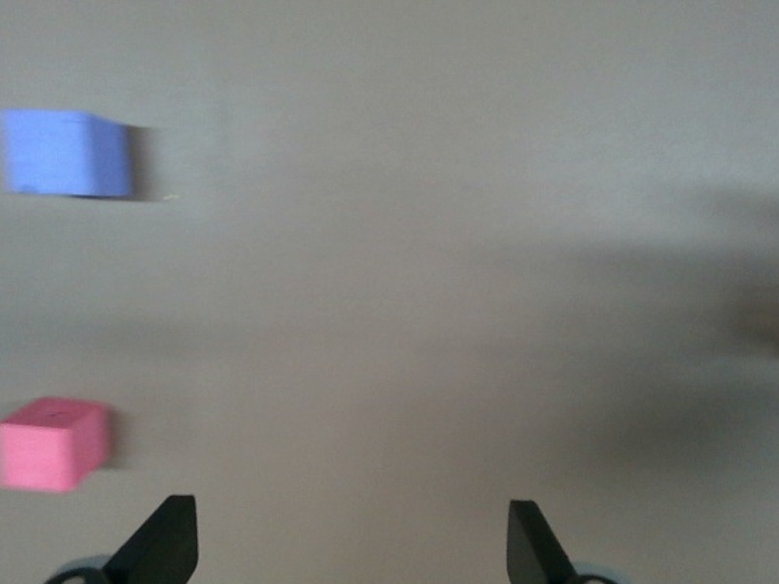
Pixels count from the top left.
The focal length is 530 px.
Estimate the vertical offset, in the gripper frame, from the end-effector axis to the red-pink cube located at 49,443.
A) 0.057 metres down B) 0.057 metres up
A)
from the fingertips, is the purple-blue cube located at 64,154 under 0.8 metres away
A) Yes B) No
A)
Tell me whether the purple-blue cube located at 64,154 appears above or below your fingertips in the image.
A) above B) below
A)
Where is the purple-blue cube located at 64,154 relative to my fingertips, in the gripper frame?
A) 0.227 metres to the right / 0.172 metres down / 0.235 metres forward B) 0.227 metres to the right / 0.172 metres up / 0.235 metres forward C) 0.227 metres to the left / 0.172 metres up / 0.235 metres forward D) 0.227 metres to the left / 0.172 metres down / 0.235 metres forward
C)
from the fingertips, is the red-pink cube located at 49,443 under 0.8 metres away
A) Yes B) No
A)
